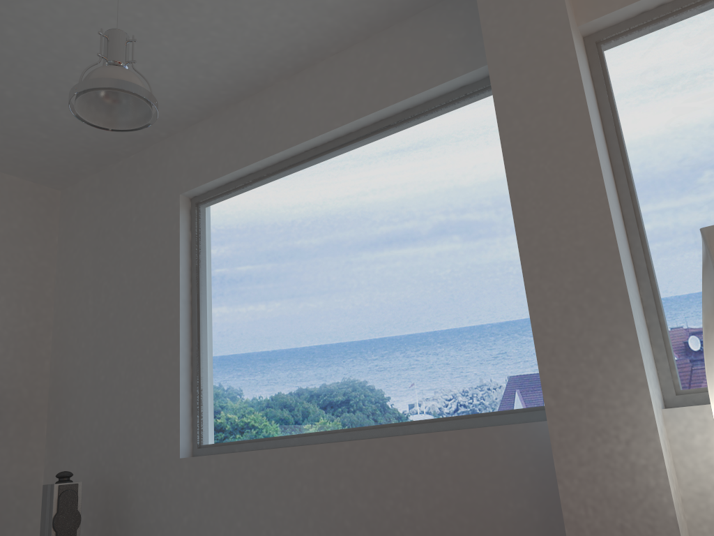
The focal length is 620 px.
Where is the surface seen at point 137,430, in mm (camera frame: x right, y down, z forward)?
(-1474, 1090, 4157)

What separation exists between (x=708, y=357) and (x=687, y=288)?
59cm

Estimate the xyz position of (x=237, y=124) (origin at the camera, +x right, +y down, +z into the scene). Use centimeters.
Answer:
(-81, -98, 421)

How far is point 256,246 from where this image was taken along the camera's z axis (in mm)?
4058

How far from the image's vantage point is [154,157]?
4.66 m

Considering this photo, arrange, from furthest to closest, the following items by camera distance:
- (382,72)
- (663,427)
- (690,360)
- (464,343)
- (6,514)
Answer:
(6,514) → (382,72) → (464,343) → (690,360) → (663,427)

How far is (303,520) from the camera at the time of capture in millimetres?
3283

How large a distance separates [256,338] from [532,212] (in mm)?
1968

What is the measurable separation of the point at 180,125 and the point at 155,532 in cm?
275

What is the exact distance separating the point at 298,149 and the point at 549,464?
7.73ft

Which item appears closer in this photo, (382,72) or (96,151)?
(382,72)

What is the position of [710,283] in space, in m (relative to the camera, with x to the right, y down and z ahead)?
(1.21, 0.05, 2.11)

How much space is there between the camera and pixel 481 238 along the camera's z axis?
3.17m

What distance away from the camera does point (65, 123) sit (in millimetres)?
4308

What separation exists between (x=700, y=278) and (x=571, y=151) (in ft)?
2.46

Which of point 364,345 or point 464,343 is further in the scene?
point 364,345

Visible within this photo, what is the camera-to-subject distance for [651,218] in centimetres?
274

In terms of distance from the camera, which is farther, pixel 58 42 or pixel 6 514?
pixel 6 514

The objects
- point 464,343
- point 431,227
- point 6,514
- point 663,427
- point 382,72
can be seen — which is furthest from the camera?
point 6,514

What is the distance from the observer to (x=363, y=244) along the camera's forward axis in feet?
11.7

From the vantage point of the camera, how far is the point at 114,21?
11.1ft

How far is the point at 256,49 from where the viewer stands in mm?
3713

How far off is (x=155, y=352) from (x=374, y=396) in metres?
1.71
